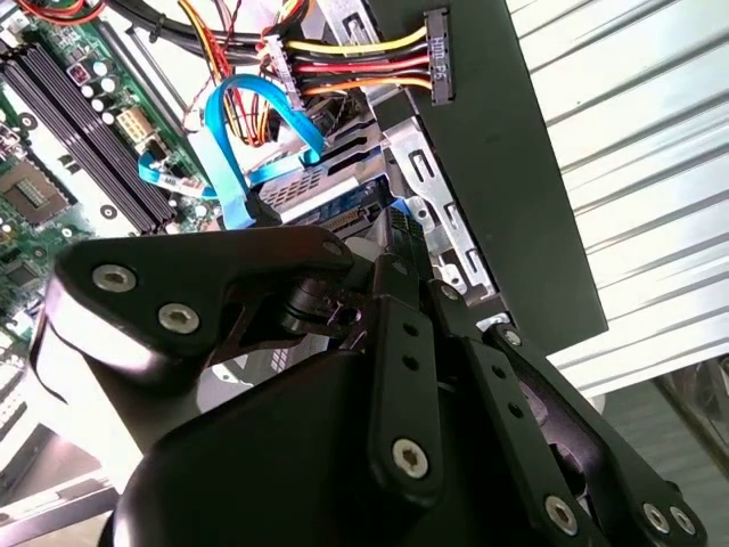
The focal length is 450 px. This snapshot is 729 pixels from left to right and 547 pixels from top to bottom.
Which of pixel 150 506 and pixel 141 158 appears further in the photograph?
pixel 141 158

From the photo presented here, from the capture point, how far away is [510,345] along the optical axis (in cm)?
11.7

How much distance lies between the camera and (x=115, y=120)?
0.291m

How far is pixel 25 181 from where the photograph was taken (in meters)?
0.321

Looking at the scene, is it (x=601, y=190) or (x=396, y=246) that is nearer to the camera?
(x=396, y=246)

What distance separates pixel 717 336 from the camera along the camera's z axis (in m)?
0.419

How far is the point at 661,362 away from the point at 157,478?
498 millimetres

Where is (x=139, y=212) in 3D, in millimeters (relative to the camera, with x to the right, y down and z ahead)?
(-164, -43, 329)

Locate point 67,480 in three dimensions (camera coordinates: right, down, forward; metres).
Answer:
(-0.176, 0.124, 0.265)

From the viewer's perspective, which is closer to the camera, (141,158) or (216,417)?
(216,417)

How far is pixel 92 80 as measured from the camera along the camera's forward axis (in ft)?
0.929

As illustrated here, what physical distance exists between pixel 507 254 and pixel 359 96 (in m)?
0.135

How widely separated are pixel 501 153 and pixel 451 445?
10.6cm

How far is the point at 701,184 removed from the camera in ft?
1.129

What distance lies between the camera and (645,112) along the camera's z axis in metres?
0.316

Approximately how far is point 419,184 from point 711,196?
314mm

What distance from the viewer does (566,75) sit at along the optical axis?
0.995 ft

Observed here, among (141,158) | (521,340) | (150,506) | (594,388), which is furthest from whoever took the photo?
(594,388)

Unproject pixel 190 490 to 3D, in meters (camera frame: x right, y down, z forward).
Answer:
(-0.021, 0.026, 0.054)

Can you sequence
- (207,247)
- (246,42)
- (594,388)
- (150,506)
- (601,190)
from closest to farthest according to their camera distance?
(150,506) < (207,247) < (246,42) < (601,190) < (594,388)

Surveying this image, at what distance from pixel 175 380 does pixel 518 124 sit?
0.426 ft

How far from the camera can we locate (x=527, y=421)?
85 mm

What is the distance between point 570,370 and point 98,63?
463 mm
